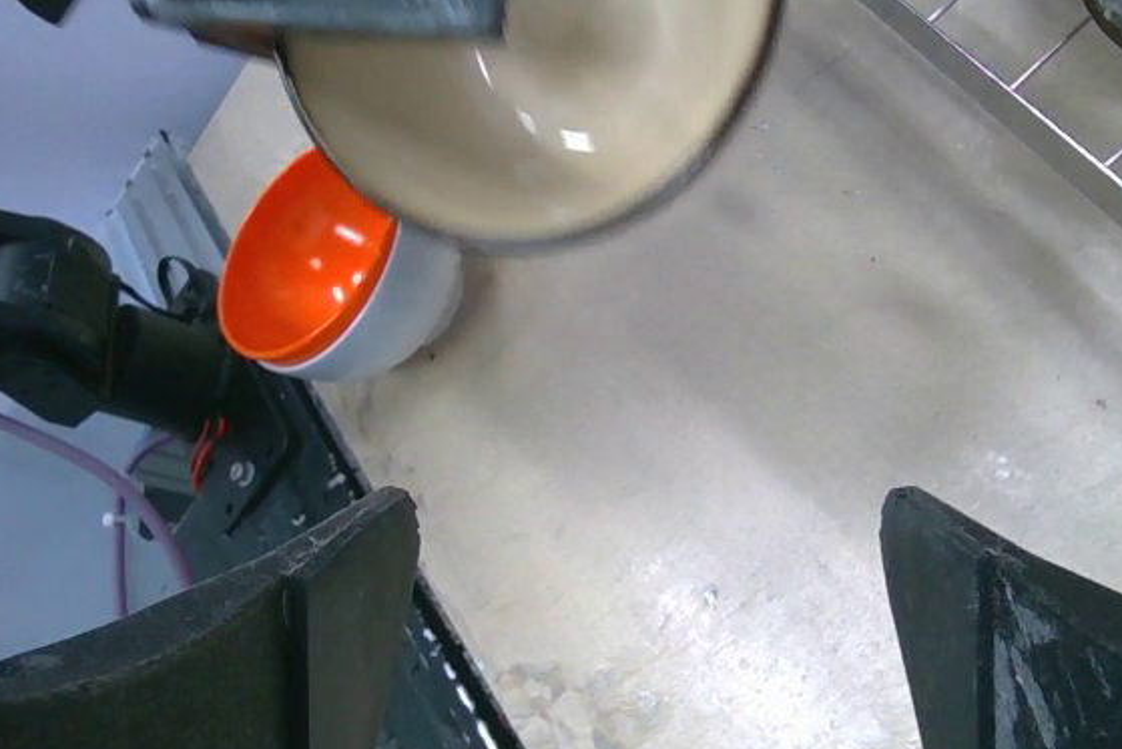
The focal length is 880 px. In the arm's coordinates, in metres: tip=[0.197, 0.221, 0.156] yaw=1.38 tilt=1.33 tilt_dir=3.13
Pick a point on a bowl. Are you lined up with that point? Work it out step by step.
Bowl: pixel (520, 139)
Going straight down, the gripper lands at: (935, 613)
Error right in the picture ≈ -0.052 m
Error up in the picture ≈ 0.109 m
Picture right, in the arm's axes = (cos(yaw), sin(yaw)) = (cos(1.38), sin(1.38)) = (0.190, 0.982)
Picture up, in the arm's axes = (-sin(yaw), cos(yaw)) = (-0.982, 0.190)
Move = error right × picture right + error up × picture up = -0.052 × (0.190, 0.982) + 0.109 × (-0.982, 0.190) = (-0.117, -0.030) m
New position = tip + move = (0.197, 0.221) + (-0.117, -0.030) = (0.080, 0.191) m
Distance to move = √((-0.117)² + (-0.030)²) = 0.121 m
Lined up (within 0.02 m)? 0.121 ≥ 0.02, so no
